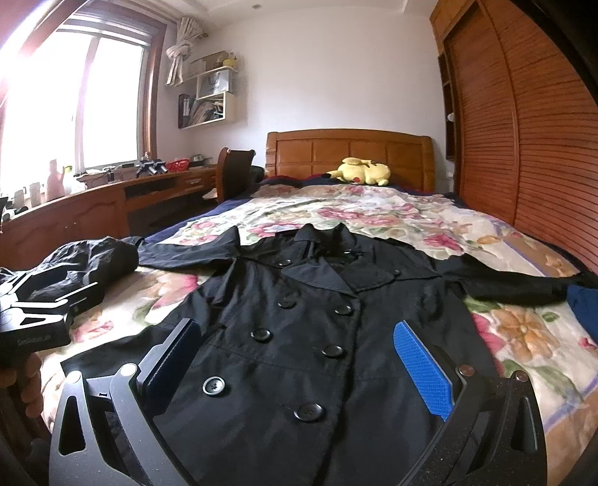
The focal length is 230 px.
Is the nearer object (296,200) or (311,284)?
(311,284)

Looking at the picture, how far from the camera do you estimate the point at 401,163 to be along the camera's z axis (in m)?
1.583

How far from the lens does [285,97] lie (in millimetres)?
1673

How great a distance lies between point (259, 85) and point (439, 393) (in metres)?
2.288

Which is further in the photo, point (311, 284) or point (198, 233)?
point (198, 233)

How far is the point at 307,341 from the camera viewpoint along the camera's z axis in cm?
25.9

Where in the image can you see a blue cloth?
(585,307)

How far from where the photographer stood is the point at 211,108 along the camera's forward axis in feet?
5.458

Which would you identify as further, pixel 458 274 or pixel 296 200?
pixel 296 200

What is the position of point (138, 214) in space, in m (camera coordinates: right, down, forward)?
(-0.976, -0.258, 1.174)

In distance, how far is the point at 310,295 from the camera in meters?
0.355

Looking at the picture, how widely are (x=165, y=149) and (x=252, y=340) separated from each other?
2054 mm

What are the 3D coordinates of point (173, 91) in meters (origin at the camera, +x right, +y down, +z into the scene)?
(-1.139, -1.521, 1.525)

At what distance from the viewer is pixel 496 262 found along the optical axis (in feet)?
1.428

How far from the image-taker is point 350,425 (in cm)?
14.6

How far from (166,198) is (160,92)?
108.9cm

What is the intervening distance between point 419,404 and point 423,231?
66.6 cm

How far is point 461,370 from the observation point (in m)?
0.064
